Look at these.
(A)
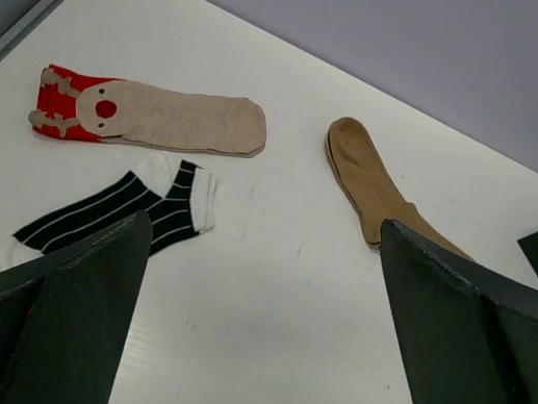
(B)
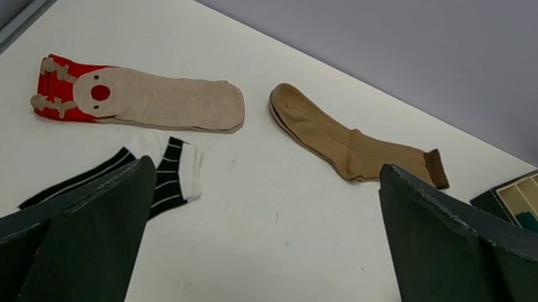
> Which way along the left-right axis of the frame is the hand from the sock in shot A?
right
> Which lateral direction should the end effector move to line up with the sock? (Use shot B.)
right
